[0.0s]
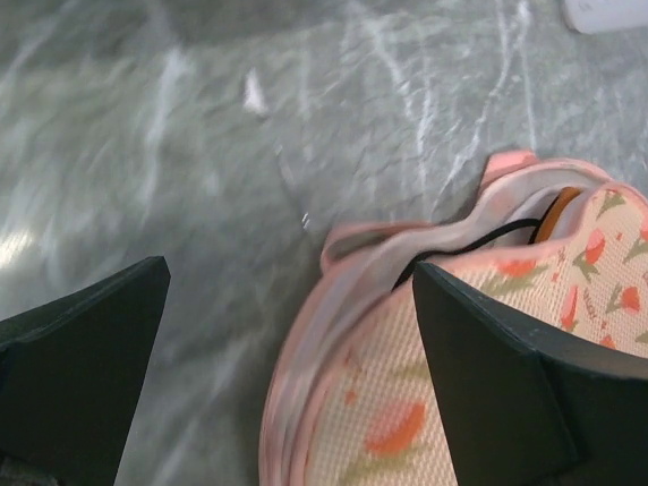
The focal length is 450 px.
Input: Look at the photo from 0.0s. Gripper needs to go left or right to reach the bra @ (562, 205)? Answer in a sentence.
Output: That's right.
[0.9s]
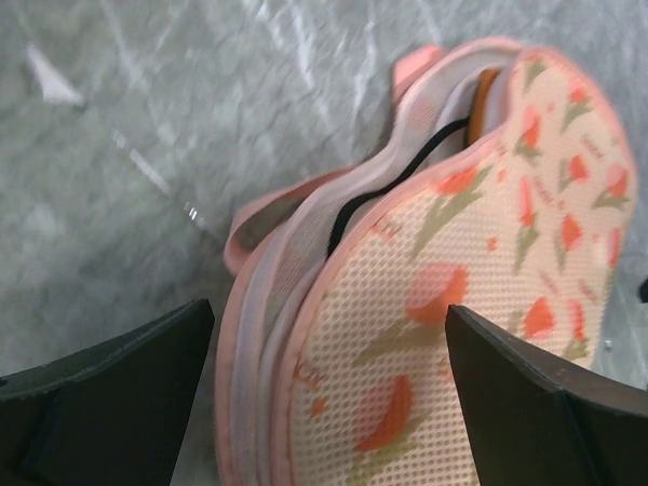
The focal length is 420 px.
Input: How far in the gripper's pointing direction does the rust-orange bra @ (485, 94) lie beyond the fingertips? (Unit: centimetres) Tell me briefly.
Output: Something like 10.9 centimetres.
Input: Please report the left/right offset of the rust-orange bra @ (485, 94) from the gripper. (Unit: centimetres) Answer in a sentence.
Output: My estimate is 7.2 centimetres right.
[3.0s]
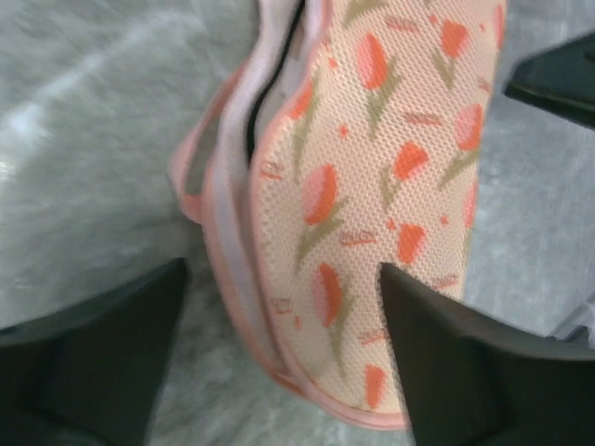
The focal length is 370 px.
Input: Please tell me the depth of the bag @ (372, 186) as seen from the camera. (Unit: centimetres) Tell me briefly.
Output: Close to 18.6 centimetres.
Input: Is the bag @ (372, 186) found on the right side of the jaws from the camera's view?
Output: yes
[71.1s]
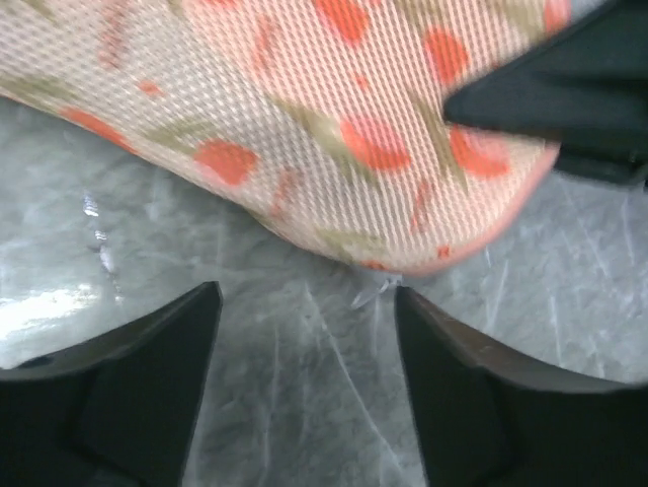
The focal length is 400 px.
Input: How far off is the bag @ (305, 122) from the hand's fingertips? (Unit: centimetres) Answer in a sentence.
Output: The fingertips are 6.3 centimetres from the bag @ (305, 122).
